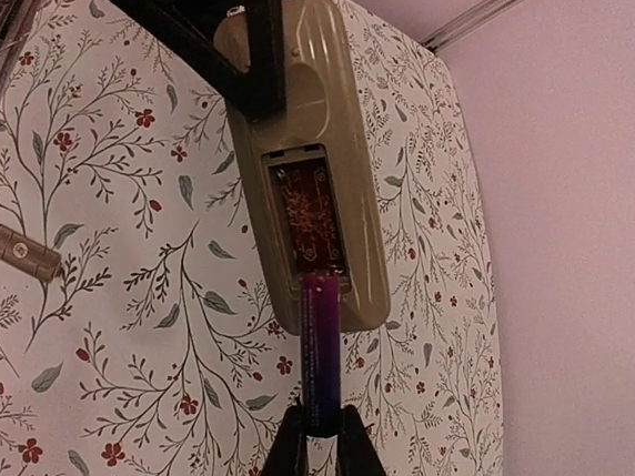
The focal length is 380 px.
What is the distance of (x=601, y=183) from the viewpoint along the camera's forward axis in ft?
1.569

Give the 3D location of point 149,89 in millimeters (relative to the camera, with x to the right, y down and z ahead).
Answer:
(-156, -136, 307)

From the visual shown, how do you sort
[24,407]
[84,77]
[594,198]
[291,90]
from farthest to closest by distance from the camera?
[594,198] > [84,77] > [24,407] > [291,90]

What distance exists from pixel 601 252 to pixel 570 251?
2.14 inches

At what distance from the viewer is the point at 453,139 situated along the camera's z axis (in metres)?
0.641

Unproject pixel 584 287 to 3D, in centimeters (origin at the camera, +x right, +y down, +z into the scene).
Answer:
(41.9, 8.2, 49.0)

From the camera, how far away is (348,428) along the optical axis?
79 millimetres

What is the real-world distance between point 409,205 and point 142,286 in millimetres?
356

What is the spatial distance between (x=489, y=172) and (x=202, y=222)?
0.544m

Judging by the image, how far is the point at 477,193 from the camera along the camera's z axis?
0.646 m

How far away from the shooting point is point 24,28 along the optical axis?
0.236m

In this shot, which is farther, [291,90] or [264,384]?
[264,384]

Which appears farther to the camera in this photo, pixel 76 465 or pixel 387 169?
pixel 387 169

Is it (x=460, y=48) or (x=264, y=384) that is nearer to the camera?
(x=264, y=384)

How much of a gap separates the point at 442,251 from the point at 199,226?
353 mm

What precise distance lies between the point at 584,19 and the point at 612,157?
0.265m

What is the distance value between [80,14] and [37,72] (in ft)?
0.269

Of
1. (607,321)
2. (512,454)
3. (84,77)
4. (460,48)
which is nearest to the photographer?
(84,77)

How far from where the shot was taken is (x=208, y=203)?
0.323 m

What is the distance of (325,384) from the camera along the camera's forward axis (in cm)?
9.0

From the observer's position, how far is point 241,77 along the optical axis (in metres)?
0.114

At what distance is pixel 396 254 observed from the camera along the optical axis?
46.2 centimetres

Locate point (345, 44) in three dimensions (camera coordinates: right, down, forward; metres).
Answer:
(0.010, -0.067, 0.119)
